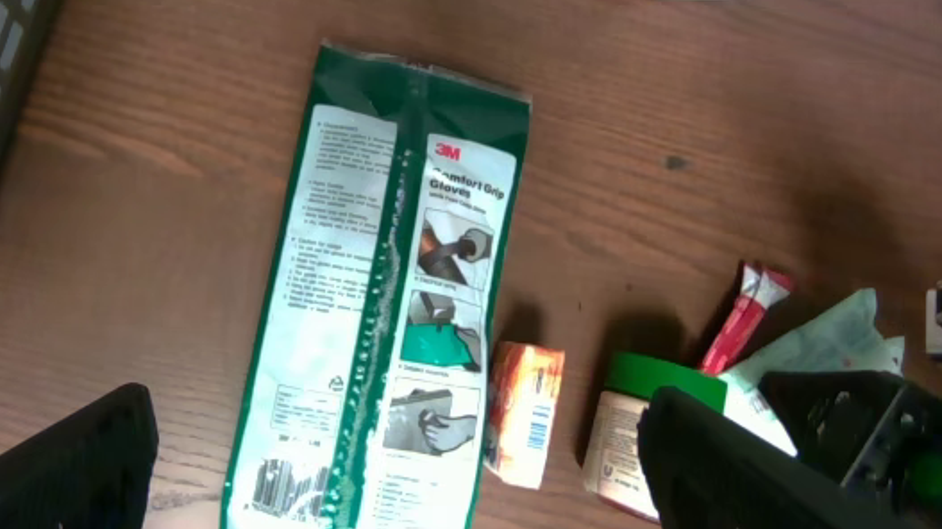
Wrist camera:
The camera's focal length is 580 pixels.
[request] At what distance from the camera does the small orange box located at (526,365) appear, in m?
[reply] 0.323 m
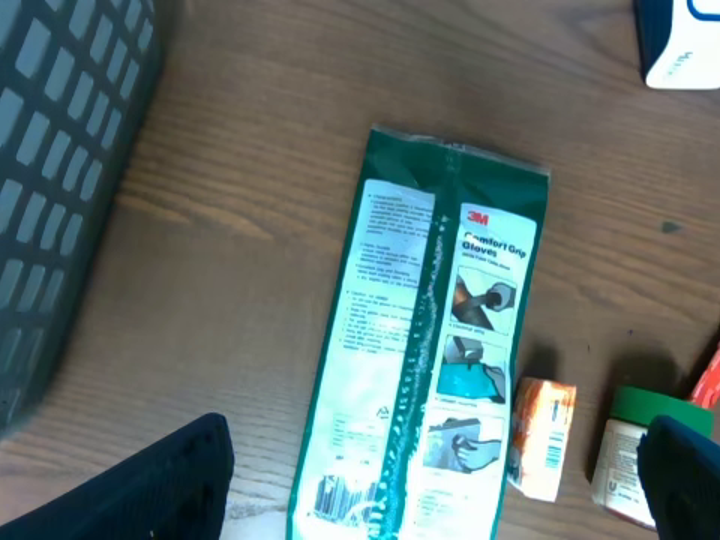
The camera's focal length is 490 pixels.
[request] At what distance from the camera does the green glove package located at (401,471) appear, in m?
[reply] 0.311 m
